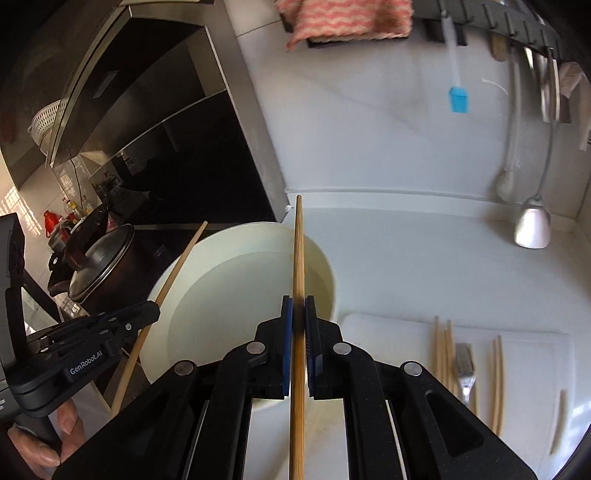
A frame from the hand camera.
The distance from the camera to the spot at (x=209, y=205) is 495 millimeters.
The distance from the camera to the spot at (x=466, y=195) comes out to 339 millimeters.
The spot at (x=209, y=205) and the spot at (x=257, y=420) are 445 millimeters apart.
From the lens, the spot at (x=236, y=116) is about 310 millimeters away.
